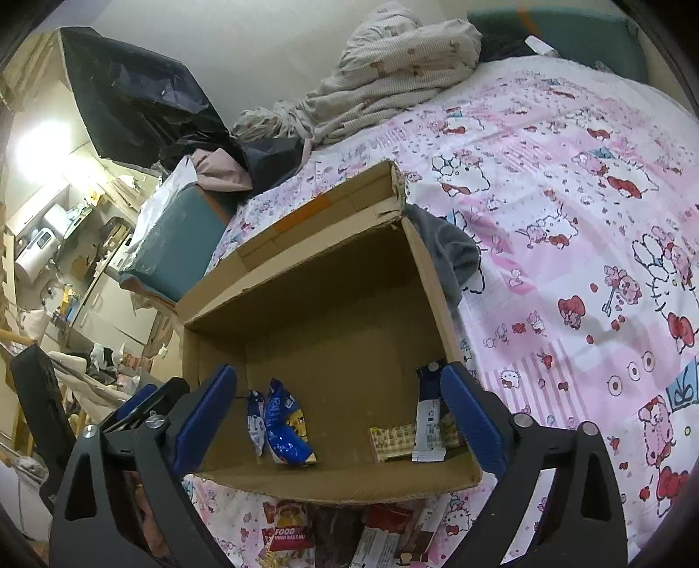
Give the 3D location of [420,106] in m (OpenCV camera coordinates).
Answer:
(0.247, -0.552, 0.642)

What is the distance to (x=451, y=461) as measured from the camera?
0.159 m

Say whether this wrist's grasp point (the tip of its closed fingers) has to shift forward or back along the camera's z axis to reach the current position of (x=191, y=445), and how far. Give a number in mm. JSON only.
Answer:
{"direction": "back", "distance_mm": 60}

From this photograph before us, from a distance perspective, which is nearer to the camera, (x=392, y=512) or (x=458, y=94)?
(x=392, y=512)

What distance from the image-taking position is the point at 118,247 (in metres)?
2.134

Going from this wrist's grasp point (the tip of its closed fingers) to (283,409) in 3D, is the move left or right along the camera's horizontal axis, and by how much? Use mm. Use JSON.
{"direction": "left", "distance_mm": 59}

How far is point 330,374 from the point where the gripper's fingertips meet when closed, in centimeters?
16.4

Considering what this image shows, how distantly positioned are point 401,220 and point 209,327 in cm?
25.0

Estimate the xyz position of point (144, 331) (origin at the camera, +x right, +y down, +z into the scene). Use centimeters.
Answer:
(-195.7, 41.4, 218.1)

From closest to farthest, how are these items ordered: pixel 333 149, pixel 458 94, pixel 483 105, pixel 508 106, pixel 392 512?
pixel 392 512 < pixel 508 106 < pixel 483 105 < pixel 458 94 < pixel 333 149

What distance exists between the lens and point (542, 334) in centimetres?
19.1

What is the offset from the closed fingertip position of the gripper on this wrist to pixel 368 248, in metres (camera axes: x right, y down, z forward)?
(0.023, -0.069, 0.081)

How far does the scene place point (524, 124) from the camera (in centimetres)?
34.1

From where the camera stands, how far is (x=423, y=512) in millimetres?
157

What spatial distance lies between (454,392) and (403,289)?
181 mm

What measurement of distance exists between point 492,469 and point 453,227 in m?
0.270

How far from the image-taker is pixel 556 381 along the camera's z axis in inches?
6.41

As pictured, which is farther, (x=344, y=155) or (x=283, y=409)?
(x=344, y=155)

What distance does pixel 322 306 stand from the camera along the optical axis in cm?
29.4

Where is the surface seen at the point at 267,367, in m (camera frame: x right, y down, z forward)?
(-0.092, 0.100, 0.333)

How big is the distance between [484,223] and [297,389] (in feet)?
0.991

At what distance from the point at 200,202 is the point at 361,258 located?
795 mm

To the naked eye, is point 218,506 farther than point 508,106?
No

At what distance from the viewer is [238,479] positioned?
0.207 meters

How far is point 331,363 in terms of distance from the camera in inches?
11.35

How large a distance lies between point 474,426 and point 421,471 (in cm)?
12.0

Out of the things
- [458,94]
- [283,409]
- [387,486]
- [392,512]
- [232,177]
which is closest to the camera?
[387,486]
